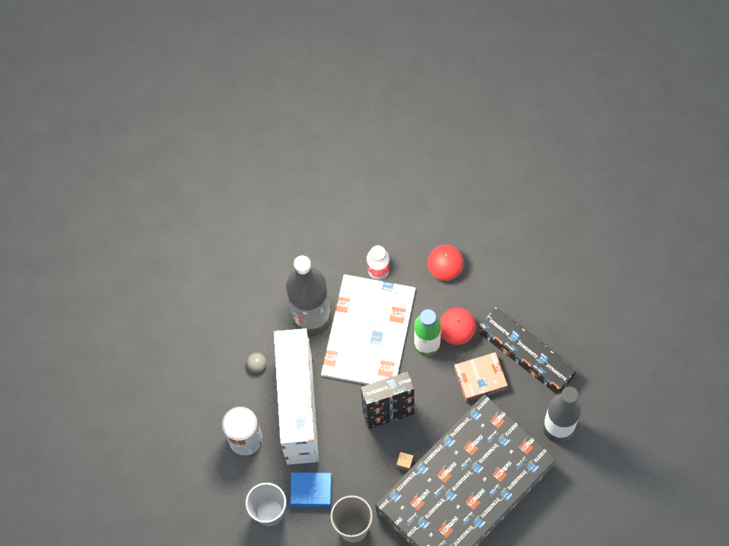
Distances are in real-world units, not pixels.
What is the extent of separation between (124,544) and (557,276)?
3.295 feet

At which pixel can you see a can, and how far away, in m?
[242,431], 2.891 m

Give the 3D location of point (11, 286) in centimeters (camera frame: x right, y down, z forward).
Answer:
(-71.9, 2.8, 314.0)

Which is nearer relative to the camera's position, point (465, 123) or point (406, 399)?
point (406, 399)

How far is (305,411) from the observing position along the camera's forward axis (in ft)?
9.377

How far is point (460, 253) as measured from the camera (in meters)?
3.086

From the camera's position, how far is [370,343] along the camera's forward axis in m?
3.061

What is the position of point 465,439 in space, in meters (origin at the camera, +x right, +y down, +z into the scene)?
(0.193, 0.317, 2.939)

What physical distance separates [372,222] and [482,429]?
1.660ft

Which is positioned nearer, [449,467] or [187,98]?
[449,467]

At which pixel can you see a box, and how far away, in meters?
(311, 489), 2.948 meters

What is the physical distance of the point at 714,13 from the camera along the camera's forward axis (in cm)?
332.2

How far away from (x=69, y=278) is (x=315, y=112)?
621 millimetres

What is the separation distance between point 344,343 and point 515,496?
46.1cm

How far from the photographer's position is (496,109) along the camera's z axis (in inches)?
128.09

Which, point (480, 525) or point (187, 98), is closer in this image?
point (480, 525)

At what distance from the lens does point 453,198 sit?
318.2cm

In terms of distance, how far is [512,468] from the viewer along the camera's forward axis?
291.6 centimetres

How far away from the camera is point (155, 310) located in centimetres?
311.3
